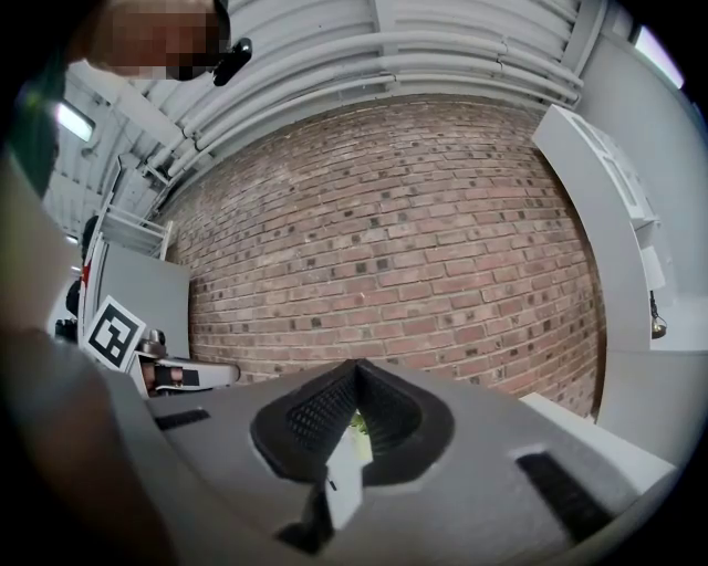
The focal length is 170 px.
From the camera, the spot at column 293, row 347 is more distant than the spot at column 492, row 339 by 135mm.
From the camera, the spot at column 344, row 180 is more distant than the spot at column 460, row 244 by 155mm.
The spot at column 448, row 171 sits 622mm from the camera.
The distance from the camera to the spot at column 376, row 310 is 575mm.
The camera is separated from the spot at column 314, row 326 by 608mm.
